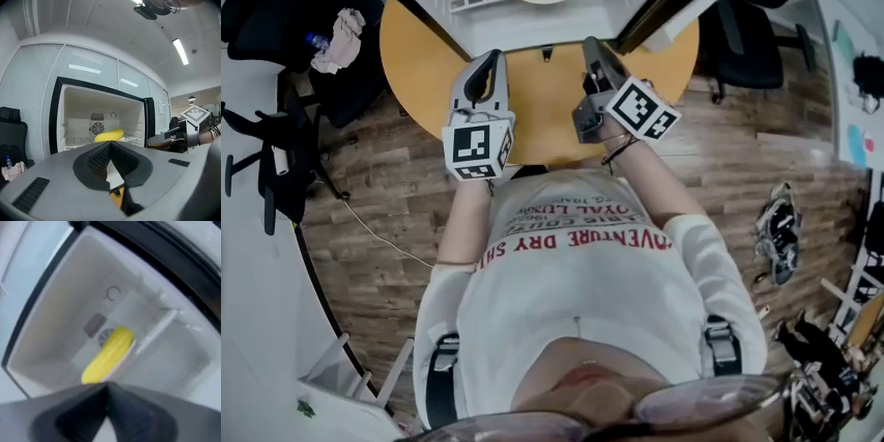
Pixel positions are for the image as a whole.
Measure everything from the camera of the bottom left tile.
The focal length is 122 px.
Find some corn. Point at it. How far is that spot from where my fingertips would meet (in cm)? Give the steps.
Where the fingertips would meet: at (98, 381), depth ~ 10.7 cm
Corn: at (108, 353), depth ~ 23.5 cm
Ahead = object depth - fingertip depth = 23.5 - 10.7 = 12.8 cm
Right of the fingertips ~ 1.2 cm
Down from the fingertips ~ 0.6 cm
Straight-line distance = sqrt(ahead**2 + right**2 + down**2) = sqrt(12.8**2 + 1.2**2 + 0.6**2) = 12.9 cm
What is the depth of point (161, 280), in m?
0.146
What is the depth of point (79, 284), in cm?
26.2
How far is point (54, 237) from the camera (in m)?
0.811
